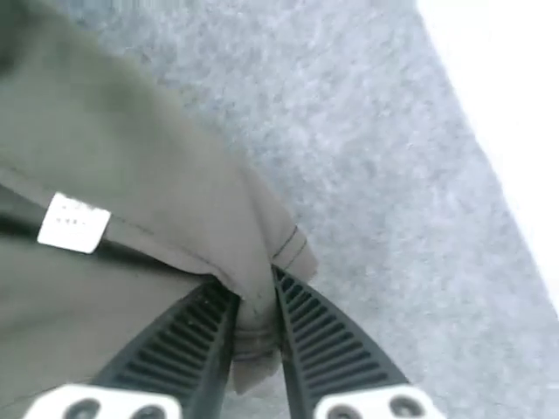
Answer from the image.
Depth reading at the spot at pixel <383, 79>?
A) 260 millimetres
B) 558 millimetres
C) 56 millimetres
D) 121 millimetres
A
camera to the spot at pixel <539, 223> distance pls
A) 75 millimetres
B) 331 millimetres
C) 158 millimetres
B
What is the Euclidean distance between the spot at pixel <492, 243> and the spot at pixel <497, 74>?
A) 235 millimetres
B) 129 millimetres
B
